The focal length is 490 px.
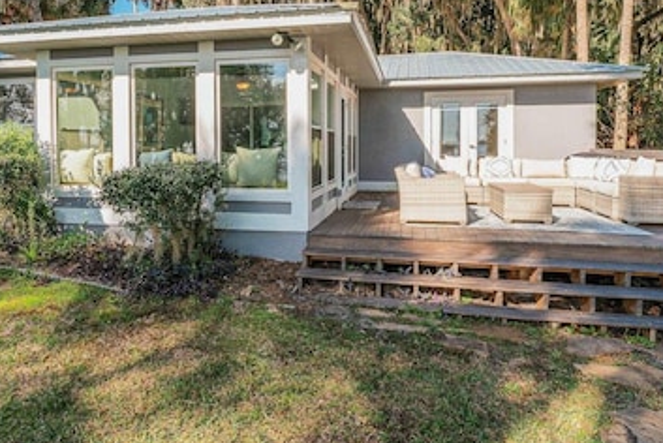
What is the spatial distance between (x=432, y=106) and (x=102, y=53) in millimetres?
6664

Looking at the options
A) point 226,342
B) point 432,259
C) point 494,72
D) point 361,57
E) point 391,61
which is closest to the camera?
point 226,342

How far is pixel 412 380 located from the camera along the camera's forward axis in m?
3.36

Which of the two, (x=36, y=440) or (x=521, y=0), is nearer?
(x=36, y=440)

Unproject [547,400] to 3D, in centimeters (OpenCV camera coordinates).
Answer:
(127, 103, 323)

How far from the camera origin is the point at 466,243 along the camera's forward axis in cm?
509

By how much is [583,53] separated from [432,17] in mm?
5576

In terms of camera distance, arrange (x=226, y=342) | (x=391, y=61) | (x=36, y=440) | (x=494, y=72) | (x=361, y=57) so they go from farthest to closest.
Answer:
(x=391, y=61), (x=494, y=72), (x=361, y=57), (x=226, y=342), (x=36, y=440)

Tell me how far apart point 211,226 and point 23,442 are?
2843 millimetres

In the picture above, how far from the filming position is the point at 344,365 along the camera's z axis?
11.6ft

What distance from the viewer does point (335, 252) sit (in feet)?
16.4

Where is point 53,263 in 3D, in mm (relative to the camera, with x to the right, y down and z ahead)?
(-3002, 430, 5219)

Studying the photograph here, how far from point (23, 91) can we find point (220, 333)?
658 centimetres

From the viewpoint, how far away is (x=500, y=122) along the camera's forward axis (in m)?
9.87

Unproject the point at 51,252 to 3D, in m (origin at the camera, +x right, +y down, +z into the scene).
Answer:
(-3.13, 0.32, 5.38)

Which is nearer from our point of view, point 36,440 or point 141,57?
point 36,440

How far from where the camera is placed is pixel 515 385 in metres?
3.38

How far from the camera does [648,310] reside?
493cm

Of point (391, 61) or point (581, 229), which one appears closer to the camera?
point (581, 229)

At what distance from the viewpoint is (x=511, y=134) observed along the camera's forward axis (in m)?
9.80

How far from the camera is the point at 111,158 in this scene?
5733 mm

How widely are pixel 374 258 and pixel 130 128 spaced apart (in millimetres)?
3195

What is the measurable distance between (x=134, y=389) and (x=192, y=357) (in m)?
0.50
